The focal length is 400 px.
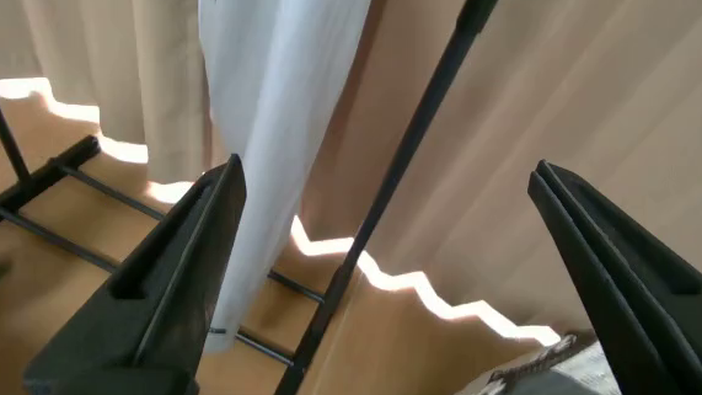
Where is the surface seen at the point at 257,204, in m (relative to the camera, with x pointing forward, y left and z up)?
(0.403, 0.093, -0.007)

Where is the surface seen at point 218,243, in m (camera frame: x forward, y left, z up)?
(0.114, 0.037, -0.013)

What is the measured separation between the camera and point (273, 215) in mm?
416

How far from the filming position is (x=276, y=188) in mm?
384

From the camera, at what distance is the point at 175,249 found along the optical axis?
9.9 cm

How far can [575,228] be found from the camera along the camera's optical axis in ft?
0.366

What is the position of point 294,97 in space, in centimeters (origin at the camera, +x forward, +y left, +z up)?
(30.5, 4.3, 7.6)

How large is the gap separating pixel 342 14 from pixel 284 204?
0.675 feet

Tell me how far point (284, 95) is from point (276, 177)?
0.299 feet

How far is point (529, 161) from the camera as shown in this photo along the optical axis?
72.8 cm

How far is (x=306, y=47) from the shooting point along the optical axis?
274 millimetres

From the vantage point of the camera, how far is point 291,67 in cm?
28.7

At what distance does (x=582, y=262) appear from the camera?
0.112m

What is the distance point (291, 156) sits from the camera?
0.353 m
